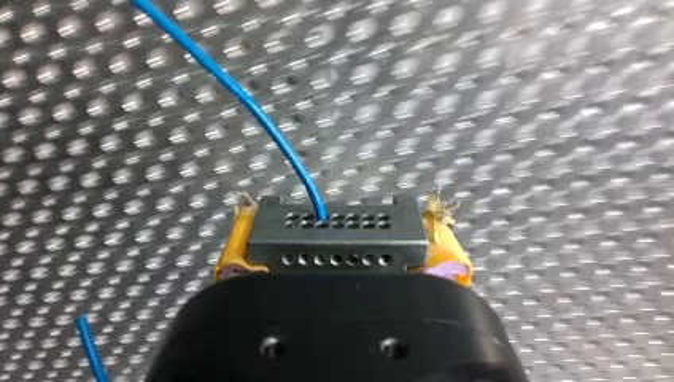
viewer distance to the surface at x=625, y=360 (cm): 30.6
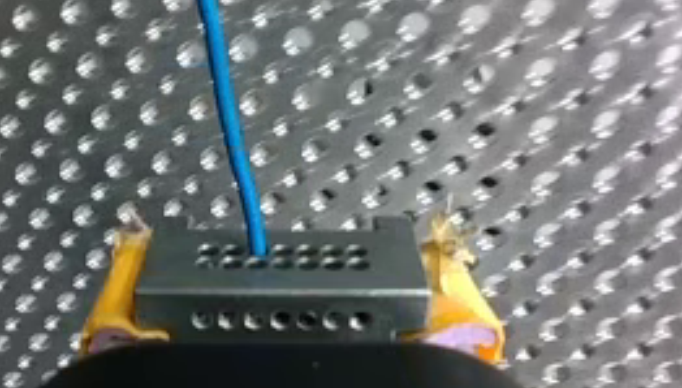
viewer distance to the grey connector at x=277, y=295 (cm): 10.9
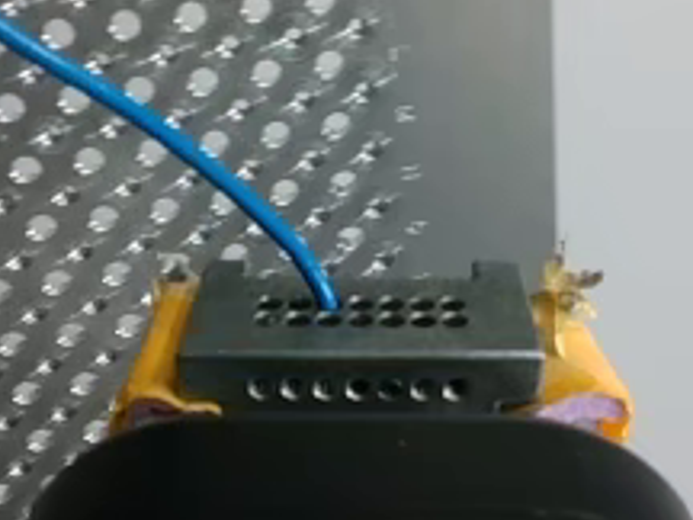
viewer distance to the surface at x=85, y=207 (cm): 34.6
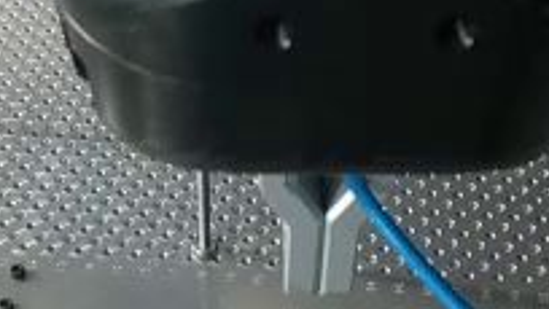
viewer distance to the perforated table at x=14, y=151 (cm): 65.2
